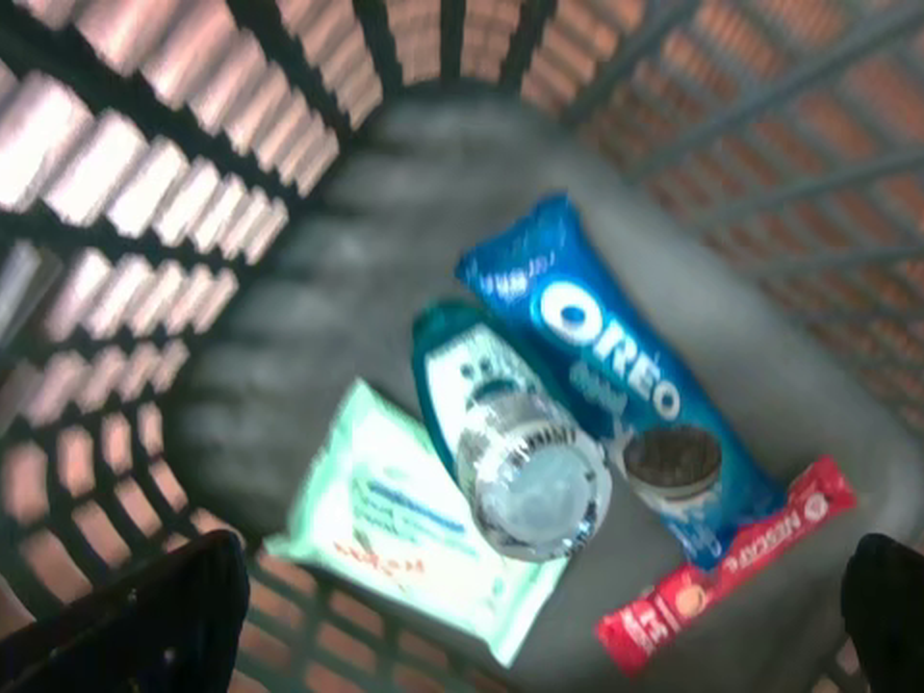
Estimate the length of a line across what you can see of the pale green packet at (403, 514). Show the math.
True size ~ 12.7 cm
Edge pixels: (312, 465), (549, 593)
Size in the image = sqrt((549 - 312)**2 + (593 - 465)**2) = 269 px
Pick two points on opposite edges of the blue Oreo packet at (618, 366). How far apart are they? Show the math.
True size ~ 18.8 cm
Edge pixels: (507, 231), (746, 523)
Size in the image = sqrt((746 - 507)**2 + (523 - 231)**2) = 377 px
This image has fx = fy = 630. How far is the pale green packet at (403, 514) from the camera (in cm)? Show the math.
Distance = focal length * true size / size in the image = 630 * 12.7 / 269 = 29.7 cm
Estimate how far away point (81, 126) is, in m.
0.13
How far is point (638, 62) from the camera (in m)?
0.20
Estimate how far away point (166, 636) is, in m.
0.08
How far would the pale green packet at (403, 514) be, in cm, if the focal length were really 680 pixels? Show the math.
Distance = focal length * true size / size in the image = 680 * 12.7 / 269 = 32.1 cm
